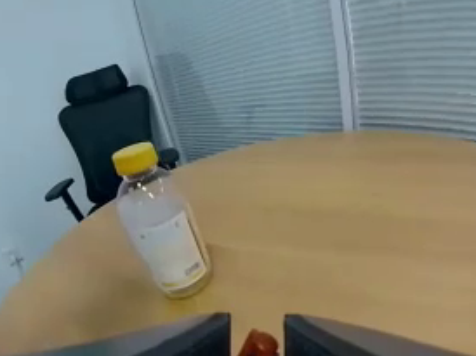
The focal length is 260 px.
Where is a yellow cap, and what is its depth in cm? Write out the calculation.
Pixel: (136, 158)
Edges: (113, 166), (155, 152)
Size in pixels = √((155 - 113)² + (166 - 152)²) = 44 px
Actual size ≈ 4.1 cm
Distance = focal length × actual size / size in pixels = 260 × 4.1 / 44 = 24.2 cm
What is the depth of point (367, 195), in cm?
41.0
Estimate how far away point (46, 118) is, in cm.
122.7
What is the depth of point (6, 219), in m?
1.16
